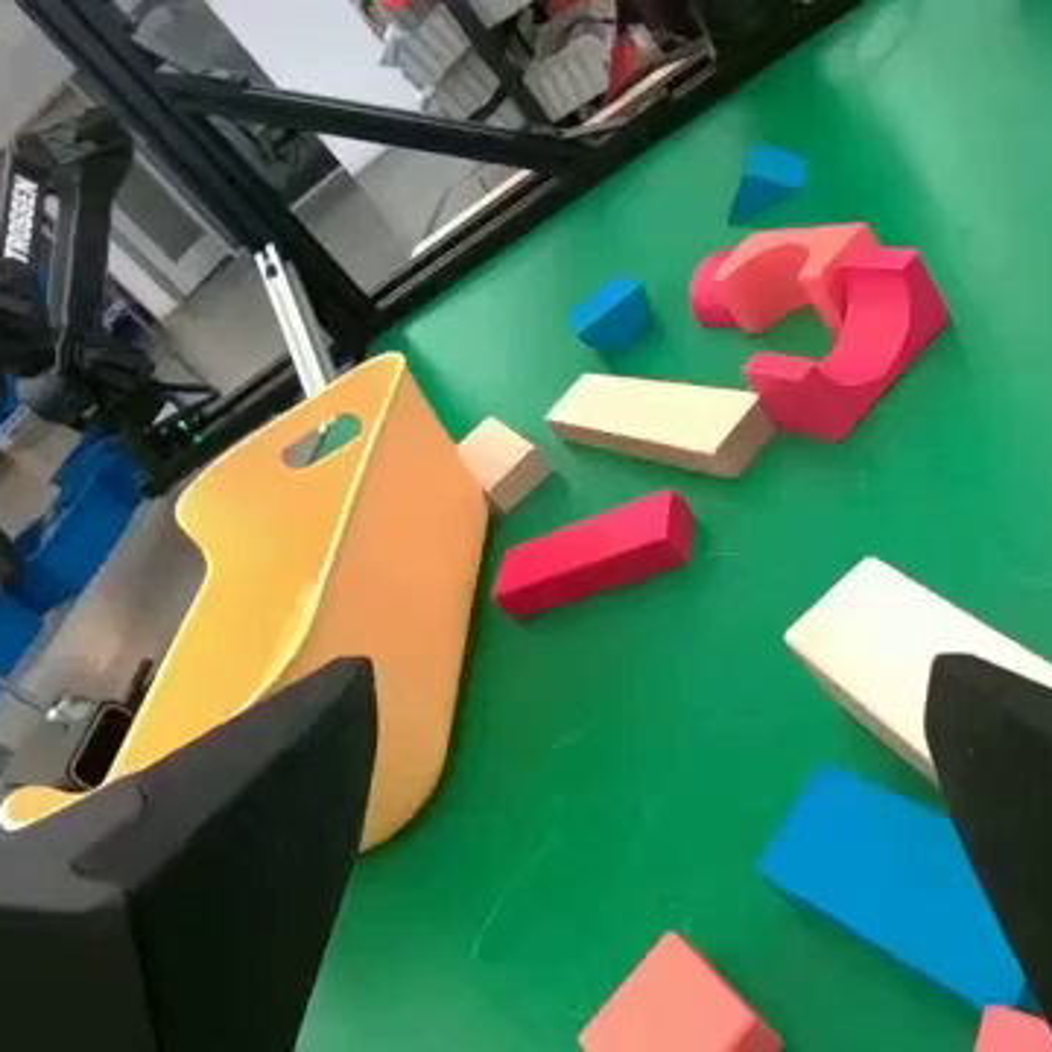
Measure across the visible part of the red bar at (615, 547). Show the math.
True size ≈ 7.6 cm
Endpoints: (495, 591), (693, 520)
Size in the image = √((693 - 495)² + (591 - 520)²) = 210 px
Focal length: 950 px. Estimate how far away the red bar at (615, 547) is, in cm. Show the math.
Distance = focal length × true size / size in the image = 950 × 7.6 / 210 = 34.4 cm
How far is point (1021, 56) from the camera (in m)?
0.42
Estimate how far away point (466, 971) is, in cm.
25.5
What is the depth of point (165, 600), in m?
3.90
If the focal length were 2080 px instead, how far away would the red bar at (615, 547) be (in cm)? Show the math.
Distance = focal length × true size / size in the image = 2080 × 7.6 / 210 = 75.3 cm
